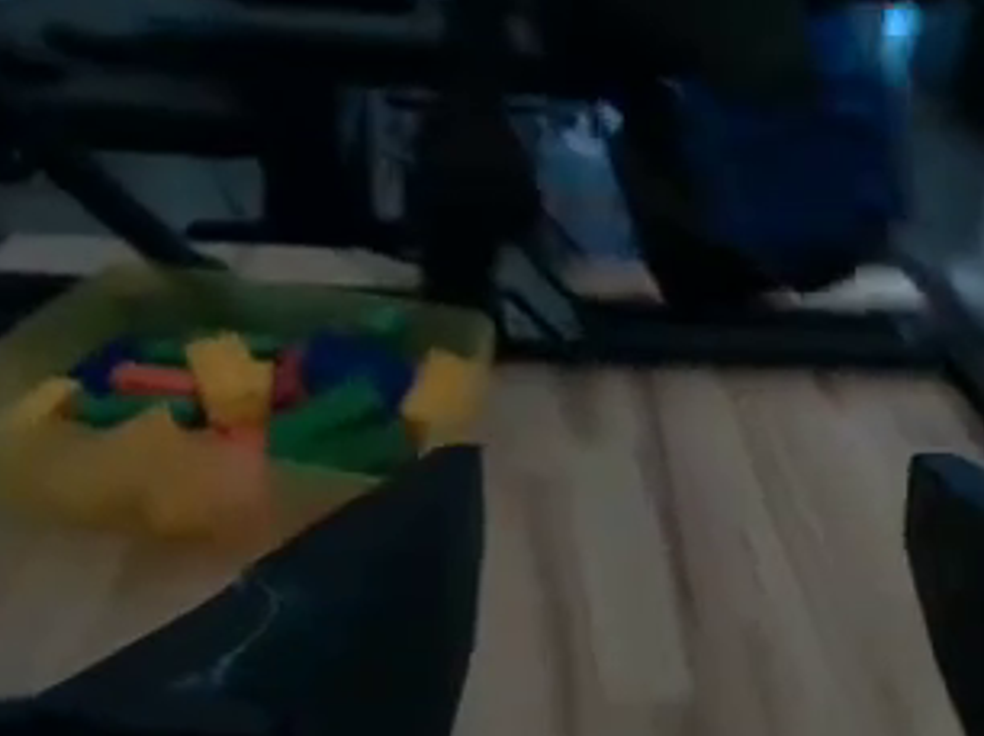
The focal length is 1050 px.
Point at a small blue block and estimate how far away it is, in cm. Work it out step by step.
Pixel: (345, 358)
Opposite edges: (304, 359), (408, 380)
Apparent size = √((408 − 304)² + (380 − 359)²) = 106 px
Real size ≈ 5.9 cm
Distance from the camera = focal length × real size / apparent size = 1050 × 5.9 / 106 = 58.4 cm
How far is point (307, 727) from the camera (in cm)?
6.1
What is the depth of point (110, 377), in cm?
59.4
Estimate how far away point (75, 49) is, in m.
1.059
